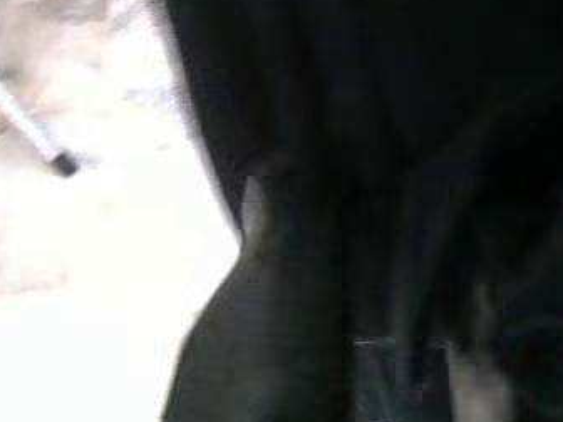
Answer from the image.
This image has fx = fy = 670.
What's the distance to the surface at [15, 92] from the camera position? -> ~104.8 centimeters
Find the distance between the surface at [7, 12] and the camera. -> ~115.0 centimeters
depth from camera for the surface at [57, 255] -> ~89.1 centimeters
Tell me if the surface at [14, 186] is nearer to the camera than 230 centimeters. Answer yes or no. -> Yes
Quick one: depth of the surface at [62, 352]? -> ~83.0 centimeters
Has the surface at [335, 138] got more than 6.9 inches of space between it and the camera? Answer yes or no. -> No
